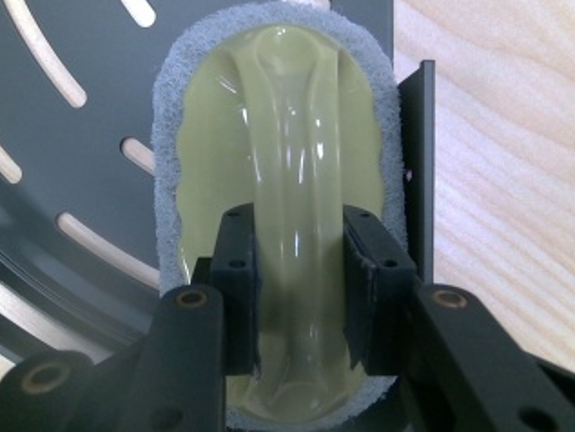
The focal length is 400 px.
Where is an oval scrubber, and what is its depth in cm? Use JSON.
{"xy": [262, 412], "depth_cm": 9.0}
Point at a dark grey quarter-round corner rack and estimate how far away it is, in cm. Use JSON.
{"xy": [2, 245], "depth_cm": 15.8}
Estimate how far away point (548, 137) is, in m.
0.15
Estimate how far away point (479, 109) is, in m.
0.15
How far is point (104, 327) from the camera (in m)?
0.16
